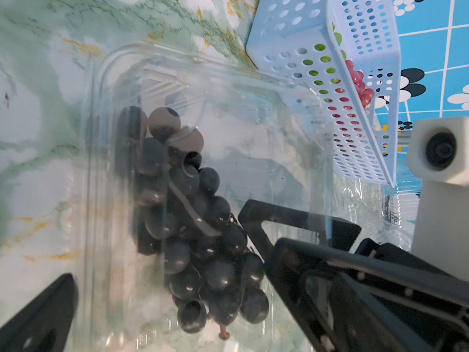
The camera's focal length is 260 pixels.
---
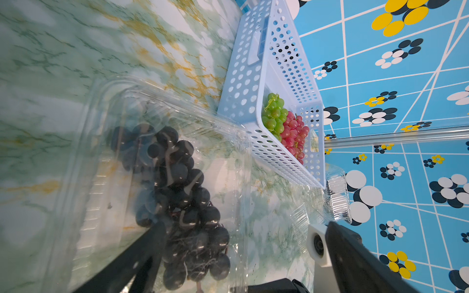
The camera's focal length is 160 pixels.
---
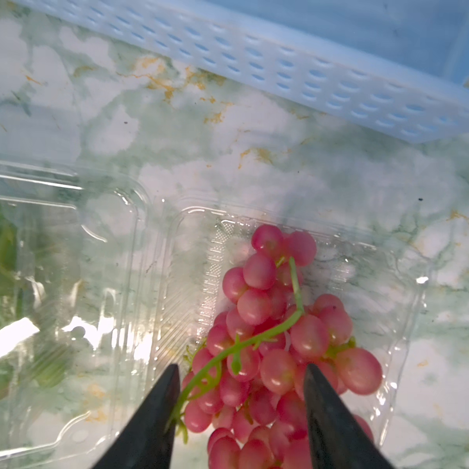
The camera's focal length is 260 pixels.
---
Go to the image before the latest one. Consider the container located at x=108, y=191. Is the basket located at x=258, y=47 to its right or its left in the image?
right

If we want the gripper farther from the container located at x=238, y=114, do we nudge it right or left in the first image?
left

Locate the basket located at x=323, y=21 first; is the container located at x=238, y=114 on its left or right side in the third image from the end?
left

